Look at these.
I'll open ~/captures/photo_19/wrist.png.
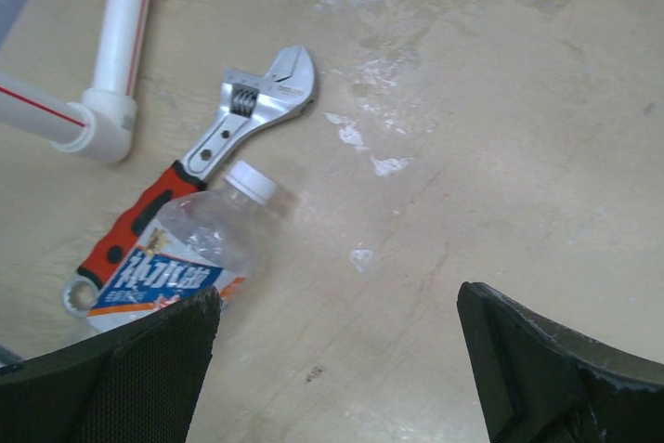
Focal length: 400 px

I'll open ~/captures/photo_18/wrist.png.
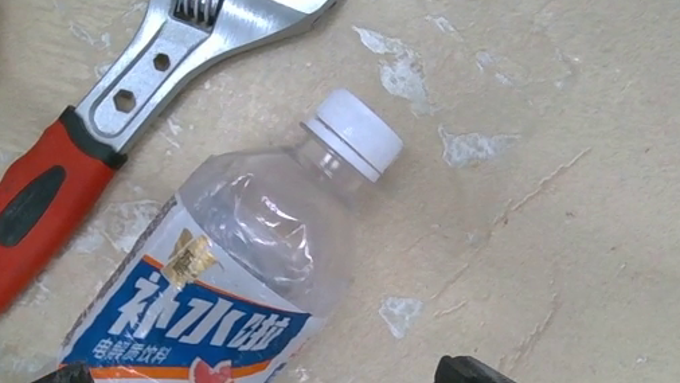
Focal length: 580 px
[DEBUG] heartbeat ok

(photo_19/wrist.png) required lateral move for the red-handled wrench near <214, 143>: left
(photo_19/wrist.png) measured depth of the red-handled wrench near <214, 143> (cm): 29
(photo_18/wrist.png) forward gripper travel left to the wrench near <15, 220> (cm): 9
